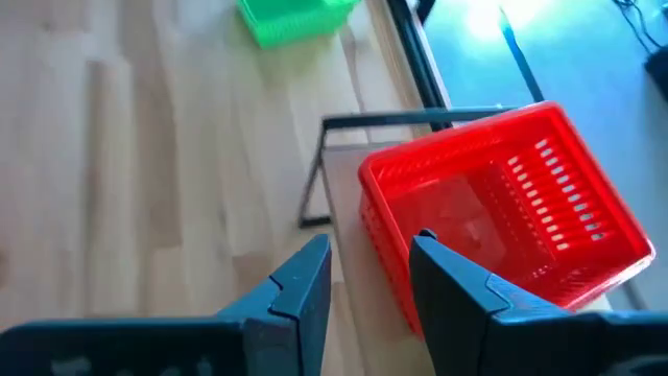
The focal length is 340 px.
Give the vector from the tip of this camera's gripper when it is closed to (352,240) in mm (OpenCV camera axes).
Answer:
(-2, 16, 120)

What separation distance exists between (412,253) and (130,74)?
16.68 inches

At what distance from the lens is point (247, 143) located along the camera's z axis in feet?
1.304

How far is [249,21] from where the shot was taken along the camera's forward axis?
42.8 cm

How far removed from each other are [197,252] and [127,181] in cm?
10.5

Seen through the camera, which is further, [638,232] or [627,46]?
[627,46]

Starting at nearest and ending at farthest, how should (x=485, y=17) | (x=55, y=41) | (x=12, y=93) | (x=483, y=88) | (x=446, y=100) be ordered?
(x=12, y=93)
(x=55, y=41)
(x=446, y=100)
(x=483, y=88)
(x=485, y=17)

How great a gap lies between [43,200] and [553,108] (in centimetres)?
44.4

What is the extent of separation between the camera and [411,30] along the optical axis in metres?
0.525

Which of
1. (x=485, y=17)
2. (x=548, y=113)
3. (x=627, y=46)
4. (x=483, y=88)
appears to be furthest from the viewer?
(x=627, y=46)

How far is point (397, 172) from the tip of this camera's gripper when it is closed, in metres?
0.114

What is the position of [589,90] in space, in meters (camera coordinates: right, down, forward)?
(1.497, -0.595, 2.015)

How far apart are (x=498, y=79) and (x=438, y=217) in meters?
1.913

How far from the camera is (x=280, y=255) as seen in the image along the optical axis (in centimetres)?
36.1

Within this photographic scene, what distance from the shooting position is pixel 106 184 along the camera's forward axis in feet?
1.123

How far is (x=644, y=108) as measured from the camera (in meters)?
2.078

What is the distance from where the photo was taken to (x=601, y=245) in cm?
21.4

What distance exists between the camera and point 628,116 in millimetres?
2014

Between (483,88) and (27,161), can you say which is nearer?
(27,161)

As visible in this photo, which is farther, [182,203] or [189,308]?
[182,203]

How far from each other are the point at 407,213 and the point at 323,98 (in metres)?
0.254

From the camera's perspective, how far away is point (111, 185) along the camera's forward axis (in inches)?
13.51

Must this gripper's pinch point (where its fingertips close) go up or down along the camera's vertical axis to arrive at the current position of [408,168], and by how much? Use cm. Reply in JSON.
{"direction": "up", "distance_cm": 3.2}

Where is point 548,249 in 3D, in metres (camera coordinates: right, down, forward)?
(0.151, 0.043, 0.244)

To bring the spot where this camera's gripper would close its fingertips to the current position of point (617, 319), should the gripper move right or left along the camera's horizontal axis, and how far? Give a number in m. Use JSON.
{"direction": "right", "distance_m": 0.020}

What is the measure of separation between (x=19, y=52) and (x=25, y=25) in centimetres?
3.8

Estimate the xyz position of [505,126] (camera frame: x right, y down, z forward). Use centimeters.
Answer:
(10.8, -4.1, 22.0)
